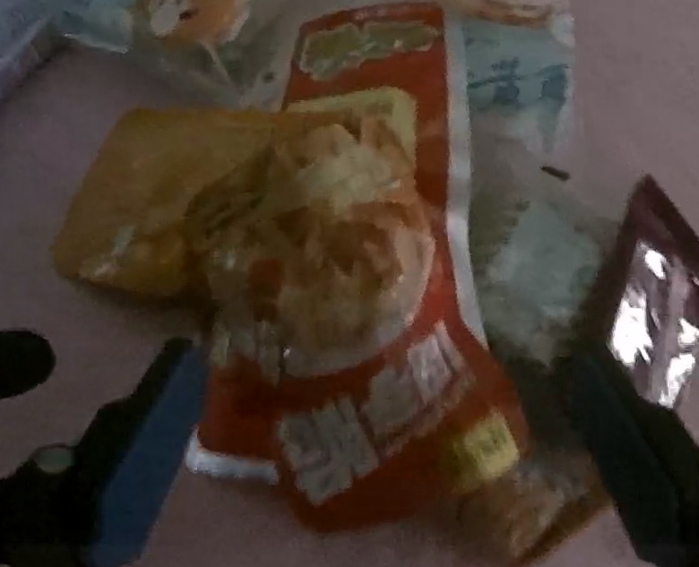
Estimate the distance that separates the point at (338, 362) and the point at (142, 170). (Unit: centimeters)

7.7 centimetres

dist the point at (327, 142) to the point at (635, 339) in centimeters?

9.0 centimetres

What's the range from the camera to the point at (338, 362) in centimeters?

11.1 centimetres

What is the distance between the camera and the point at (32, 107) in centimeters?

17.3 centimetres

Which one is closer up, the point at (404, 267) or the point at (142, 170)?

the point at (404, 267)

Camera-to-point at (635, 339) range in centimeters?

12.6 centimetres

The point at (327, 142) is how far from the camera in centimeters?

11.4 centimetres

how far is the point at (404, 267) from the point at (32, 107) in real life
(Unit: centimeters)

15.6 centimetres

